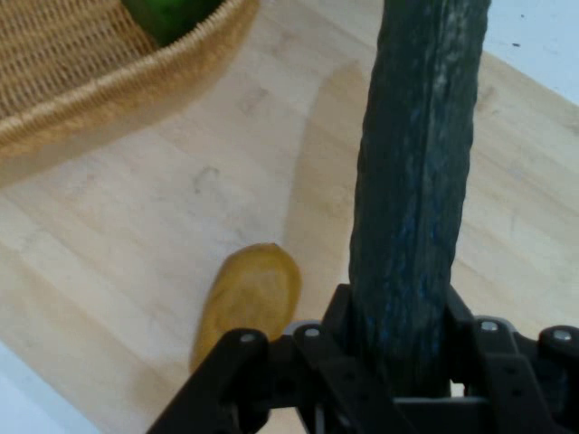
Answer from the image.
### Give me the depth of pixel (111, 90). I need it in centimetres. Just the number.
30.9

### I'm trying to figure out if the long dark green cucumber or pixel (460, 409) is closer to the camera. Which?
pixel (460, 409)

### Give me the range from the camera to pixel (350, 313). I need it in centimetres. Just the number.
15.9

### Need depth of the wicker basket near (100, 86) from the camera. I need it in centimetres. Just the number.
30.3

